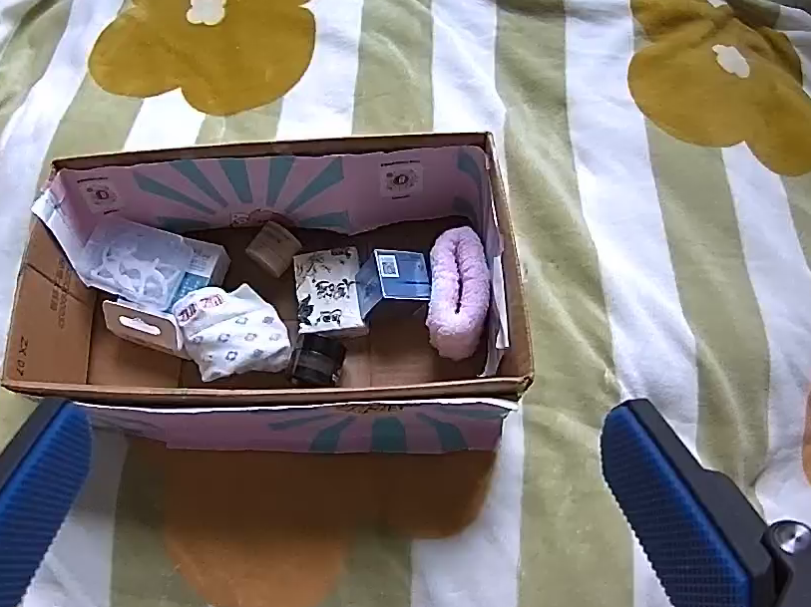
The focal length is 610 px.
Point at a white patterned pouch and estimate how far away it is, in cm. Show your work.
Position in the image: (241, 334)
Opposite edges: (176, 339), (284, 324)
Size in pixels = sqrt((284 - 176)**2 + (339 - 324)**2) = 109 px
Physical size ~ 7.4 cm
Depth = focal length * physical size / size in pixels = 610 * 7.4 / 109 = 41.4 cm
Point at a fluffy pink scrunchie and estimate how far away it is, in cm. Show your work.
Position in the image: (461, 292)
Opposite edges: (455, 361), (462, 226)
Size in pixels = sqrt((462 - 455)**2 + (361 - 226)**2) = 135 px
Physical size ~ 9.0 cm
Depth = focal length * physical size / size in pixels = 610 * 9.0 / 135 = 40.7 cm
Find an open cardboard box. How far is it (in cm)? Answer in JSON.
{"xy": [281, 414], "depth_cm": 33.0}
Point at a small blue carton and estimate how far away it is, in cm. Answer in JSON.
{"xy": [396, 284], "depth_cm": 40.1}
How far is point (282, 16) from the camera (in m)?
0.594
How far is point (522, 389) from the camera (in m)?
0.312
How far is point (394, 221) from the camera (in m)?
0.462
